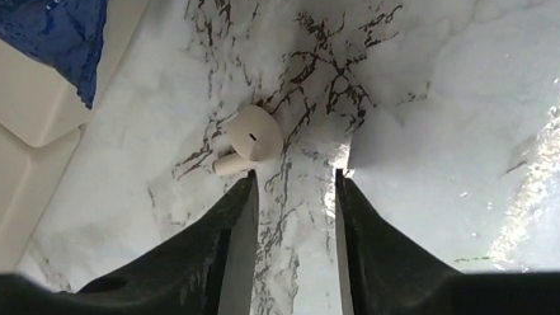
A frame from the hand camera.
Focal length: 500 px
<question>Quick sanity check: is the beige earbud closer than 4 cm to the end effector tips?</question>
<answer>yes</answer>
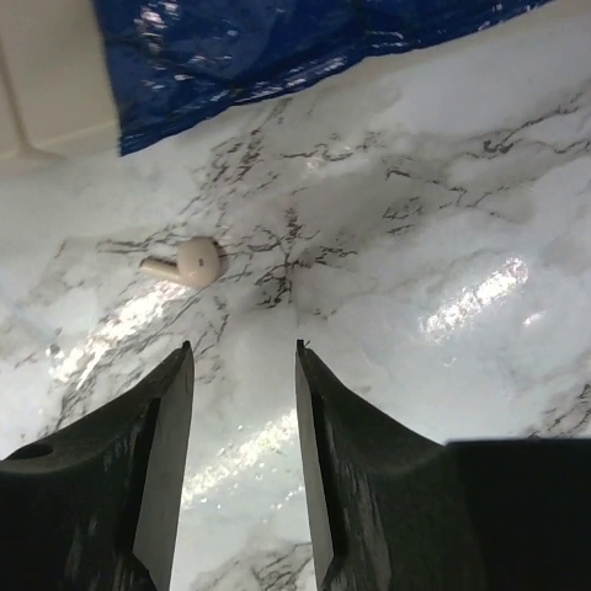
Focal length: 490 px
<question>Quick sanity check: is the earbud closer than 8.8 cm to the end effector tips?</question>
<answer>yes</answer>
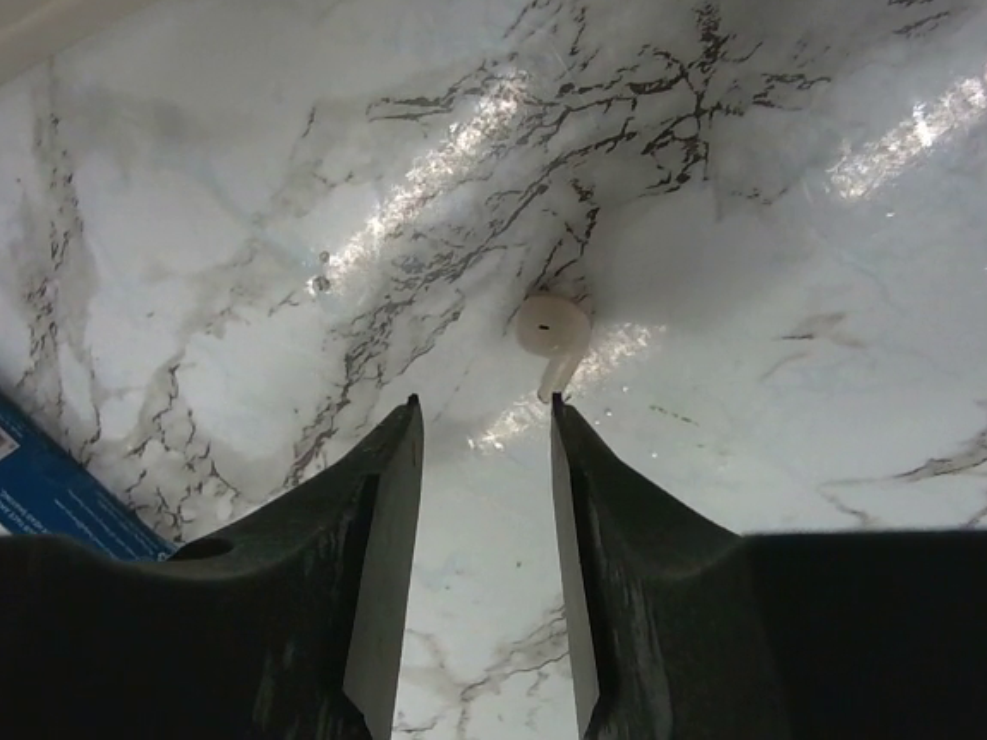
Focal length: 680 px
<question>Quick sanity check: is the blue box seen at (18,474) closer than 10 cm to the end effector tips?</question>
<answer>no</answer>
